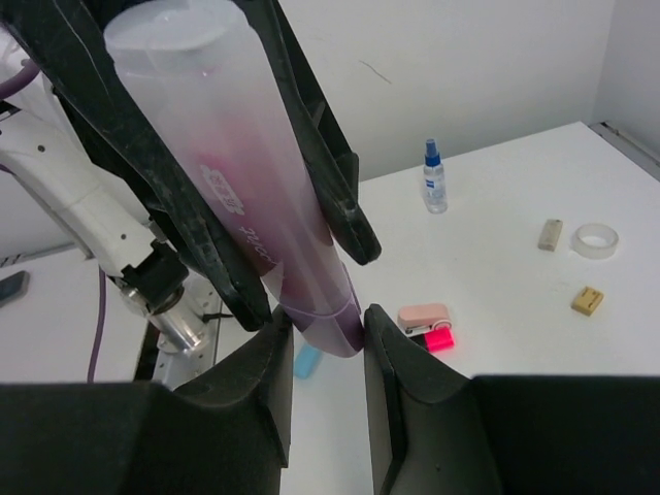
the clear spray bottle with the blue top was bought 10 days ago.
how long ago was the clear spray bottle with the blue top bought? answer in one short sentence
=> it was bought 10 days ago.
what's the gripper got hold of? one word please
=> bottle
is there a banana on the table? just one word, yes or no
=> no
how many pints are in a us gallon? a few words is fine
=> 8 pints
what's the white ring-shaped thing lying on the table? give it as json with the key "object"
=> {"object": "roll of tape"}
What's the range from the camera to the beige block at <552, 233>?
=> 56.5 cm
